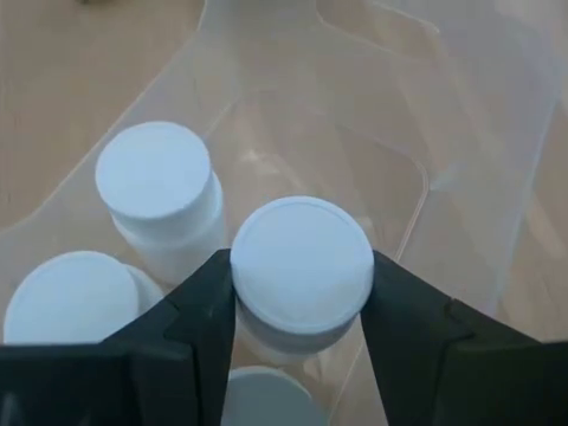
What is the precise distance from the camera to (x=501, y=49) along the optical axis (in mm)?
261

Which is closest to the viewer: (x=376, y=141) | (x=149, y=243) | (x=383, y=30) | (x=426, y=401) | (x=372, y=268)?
(x=426, y=401)

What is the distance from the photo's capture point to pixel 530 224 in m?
0.206

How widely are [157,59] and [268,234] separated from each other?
181 millimetres

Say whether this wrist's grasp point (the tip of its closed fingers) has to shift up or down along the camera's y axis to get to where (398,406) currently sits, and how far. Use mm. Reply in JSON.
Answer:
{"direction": "down", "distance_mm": 21}

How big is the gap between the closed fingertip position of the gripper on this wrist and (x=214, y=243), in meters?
0.050

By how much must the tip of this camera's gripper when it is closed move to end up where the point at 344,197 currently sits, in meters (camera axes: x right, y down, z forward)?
(0.028, -0.027, 0.094)

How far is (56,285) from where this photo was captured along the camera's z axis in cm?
10.1

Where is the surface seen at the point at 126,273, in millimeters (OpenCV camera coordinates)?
(-44, 17, 104)

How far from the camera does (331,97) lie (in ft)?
0.760

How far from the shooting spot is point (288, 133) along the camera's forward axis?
21.8 centimetres

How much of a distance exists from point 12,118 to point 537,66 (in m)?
0.322

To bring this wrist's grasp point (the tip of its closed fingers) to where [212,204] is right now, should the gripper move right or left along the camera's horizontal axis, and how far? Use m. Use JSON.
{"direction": "left", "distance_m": 0.028}

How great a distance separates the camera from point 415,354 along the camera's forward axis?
7.2 cm

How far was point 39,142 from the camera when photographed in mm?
201

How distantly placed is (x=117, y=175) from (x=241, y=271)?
53mm

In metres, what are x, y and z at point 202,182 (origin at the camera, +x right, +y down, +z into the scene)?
(-0.025, -0.009, 0.119)

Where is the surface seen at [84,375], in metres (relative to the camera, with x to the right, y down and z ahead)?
(-0.018, 0.014, 0.033)

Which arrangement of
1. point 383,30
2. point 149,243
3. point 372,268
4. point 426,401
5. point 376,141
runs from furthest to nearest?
point 383,30 → point 376,141 → point 149,243 → point 372,268 → point 426,401

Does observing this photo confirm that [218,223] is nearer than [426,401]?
No

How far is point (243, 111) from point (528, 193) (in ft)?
0.532

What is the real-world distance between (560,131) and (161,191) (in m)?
0.235

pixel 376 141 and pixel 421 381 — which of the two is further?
pixel 376 141

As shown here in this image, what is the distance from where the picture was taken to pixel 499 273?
19.3 cm

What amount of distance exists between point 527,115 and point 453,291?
0.127m

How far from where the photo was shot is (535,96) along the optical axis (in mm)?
245

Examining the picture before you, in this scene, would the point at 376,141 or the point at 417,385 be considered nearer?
the point at 417,385
